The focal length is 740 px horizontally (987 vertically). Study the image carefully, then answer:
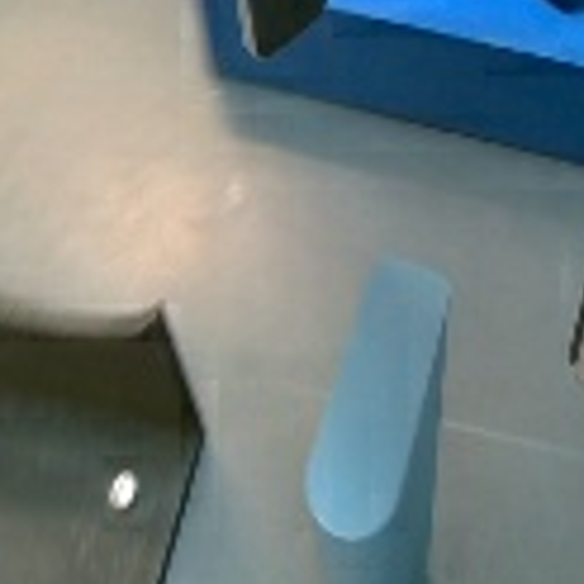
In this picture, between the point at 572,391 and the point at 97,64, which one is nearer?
the point at 572,391

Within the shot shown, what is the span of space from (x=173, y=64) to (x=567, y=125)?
0.720 feet

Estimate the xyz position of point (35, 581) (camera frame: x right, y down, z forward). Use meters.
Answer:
(-0.099, 0.085, 0.303)

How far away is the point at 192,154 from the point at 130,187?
34mm

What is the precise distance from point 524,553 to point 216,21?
9.97 inches

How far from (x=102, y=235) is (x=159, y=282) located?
0.039m

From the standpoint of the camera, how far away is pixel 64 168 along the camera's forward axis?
16.01 inches

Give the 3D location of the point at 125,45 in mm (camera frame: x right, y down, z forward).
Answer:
(-94, -107, 444)

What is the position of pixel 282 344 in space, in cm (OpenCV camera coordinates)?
(-0.3, 1.8, 34.4)

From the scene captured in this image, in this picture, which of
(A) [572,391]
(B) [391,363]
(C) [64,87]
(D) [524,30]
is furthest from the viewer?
(C) [64,87]

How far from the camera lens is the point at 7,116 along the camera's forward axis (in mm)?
428

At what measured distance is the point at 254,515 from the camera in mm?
310

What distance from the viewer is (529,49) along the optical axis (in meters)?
0.338

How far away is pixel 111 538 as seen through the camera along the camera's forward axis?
0.307 m

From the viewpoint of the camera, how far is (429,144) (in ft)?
1.266

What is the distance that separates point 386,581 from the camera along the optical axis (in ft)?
0.547

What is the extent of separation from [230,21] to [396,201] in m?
0.113

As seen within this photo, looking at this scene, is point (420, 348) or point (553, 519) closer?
point (420, 348)

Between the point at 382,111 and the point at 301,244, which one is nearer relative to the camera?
the point at 301,244

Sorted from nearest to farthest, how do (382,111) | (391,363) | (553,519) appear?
(391,363), (553,519), (382,111)

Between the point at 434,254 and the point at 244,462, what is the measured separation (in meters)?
0.118

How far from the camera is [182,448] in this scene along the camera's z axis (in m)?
0.320

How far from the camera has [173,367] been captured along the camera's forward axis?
289 millimetres
